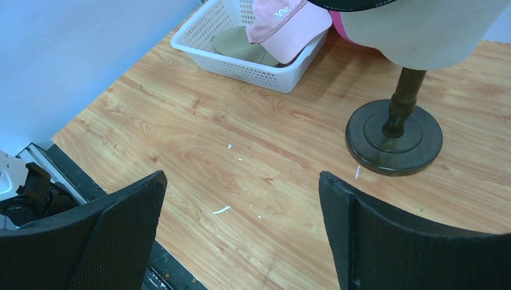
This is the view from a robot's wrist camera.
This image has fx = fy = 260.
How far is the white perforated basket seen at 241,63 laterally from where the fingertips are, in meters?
Left by 0.020 meters
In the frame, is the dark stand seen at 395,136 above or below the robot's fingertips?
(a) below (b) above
(b)
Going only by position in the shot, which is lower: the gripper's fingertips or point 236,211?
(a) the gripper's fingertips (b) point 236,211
(b)
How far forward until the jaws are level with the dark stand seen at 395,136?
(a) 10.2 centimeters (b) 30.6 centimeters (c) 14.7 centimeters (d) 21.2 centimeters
(d)
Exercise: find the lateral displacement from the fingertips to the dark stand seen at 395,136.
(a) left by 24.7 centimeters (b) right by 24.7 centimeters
(b)
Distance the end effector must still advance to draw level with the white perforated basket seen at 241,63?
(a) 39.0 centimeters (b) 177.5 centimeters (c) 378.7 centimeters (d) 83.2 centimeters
(a)
